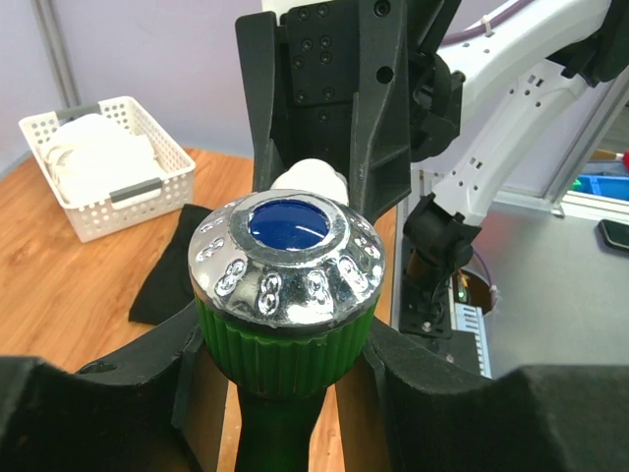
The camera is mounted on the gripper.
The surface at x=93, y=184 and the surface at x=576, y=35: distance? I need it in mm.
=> around 658 millimeters
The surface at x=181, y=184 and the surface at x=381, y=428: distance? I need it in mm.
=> around 653 millimeters
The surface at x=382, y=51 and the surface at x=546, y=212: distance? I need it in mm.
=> around 753 millimeters
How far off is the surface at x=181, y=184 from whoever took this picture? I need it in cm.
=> around 67.2 centimeters
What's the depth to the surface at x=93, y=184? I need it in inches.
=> around 26.1 inches
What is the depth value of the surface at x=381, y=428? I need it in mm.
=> around 71 millimeters
